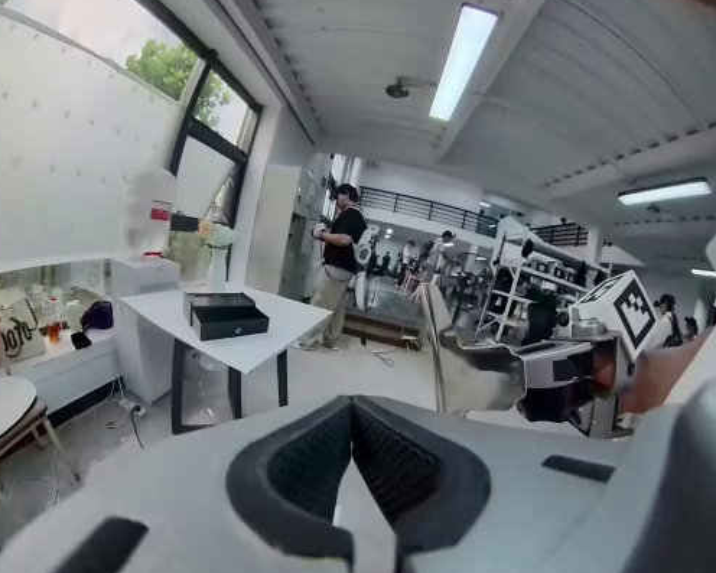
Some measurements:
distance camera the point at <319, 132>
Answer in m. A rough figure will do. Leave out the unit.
3.08
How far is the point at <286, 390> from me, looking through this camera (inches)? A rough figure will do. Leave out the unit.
44
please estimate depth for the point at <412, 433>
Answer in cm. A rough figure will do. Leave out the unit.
7
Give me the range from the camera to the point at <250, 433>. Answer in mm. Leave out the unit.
63
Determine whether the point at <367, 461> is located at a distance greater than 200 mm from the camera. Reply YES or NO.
NO.
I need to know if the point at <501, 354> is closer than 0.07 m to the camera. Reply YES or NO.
NO.
